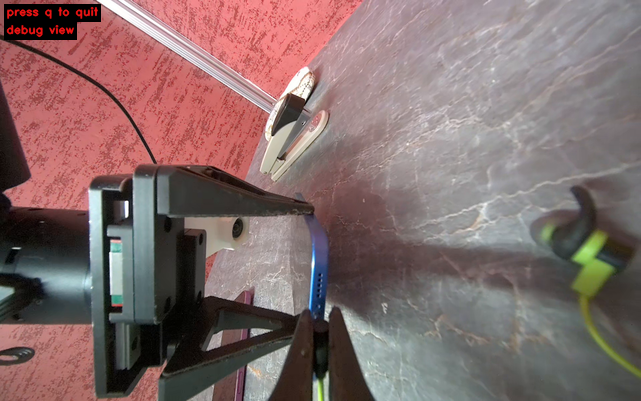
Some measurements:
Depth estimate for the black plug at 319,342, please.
Approximately 8.0cm.

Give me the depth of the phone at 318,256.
Approximately 10.5cm.

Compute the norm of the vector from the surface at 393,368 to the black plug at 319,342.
Approximately 7.1cm.

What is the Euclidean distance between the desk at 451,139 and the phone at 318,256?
Approximately 11.4cm.

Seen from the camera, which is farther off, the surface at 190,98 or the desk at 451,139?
The surface at 190,98.

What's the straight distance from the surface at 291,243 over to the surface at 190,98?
Approximately 57.3cm.

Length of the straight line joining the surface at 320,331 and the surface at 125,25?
Approximately 81.2cm.

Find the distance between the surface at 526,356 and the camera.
Approximately 8.5cm.

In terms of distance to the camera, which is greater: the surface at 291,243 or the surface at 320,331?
The surface at 291,243.

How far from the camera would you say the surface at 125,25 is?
Approximately 56.1cm.

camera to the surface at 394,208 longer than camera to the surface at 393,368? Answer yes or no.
Yes.

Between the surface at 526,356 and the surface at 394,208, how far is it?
Approximately 9.5cm.

